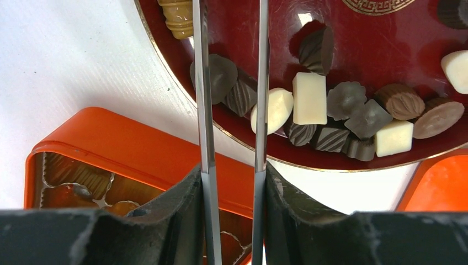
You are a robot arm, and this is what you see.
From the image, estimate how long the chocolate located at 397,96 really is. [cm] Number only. 3.3
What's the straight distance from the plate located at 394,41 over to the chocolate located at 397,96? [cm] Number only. 3.9
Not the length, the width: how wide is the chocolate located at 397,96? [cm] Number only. 2.3
